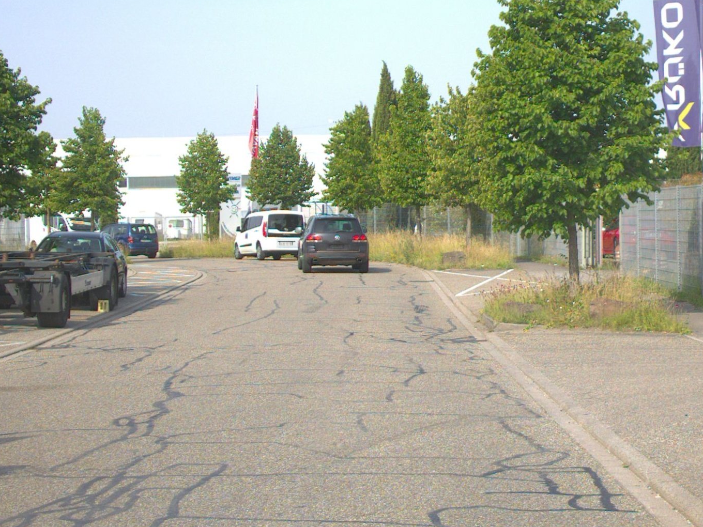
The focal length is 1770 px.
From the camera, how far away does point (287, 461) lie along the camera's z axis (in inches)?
473

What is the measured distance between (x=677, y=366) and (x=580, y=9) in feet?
30.4

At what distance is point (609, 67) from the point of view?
26192 millimetres

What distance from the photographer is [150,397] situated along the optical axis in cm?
1675

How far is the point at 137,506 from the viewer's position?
10039 millimetres

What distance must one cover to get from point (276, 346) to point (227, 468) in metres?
11.7

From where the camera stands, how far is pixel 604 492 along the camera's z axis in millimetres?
10662

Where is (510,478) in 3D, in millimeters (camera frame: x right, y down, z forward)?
(1016, 1366, 11290)

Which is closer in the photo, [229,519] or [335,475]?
[229,519]

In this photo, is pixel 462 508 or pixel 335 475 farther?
pixel 335 475

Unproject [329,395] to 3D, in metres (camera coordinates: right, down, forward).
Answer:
(-0.21, 1.24, 16.75)

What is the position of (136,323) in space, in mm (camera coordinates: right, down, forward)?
(-3560, 982, 29520)

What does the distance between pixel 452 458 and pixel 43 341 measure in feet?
46.9

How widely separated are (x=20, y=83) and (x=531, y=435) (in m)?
27.3

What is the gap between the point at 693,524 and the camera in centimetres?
947

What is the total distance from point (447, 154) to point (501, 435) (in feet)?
131

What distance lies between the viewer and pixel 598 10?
26574 mm

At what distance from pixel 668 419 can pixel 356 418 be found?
2.58 metres

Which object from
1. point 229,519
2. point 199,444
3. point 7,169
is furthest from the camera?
point 7,169

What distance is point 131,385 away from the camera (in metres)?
18.1

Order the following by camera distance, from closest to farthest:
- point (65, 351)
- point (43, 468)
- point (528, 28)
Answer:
point (43, 468) < point (65, 351) < point (528, 28)

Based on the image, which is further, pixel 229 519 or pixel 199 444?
pixel 199 444

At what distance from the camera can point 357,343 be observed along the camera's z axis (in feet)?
77.6
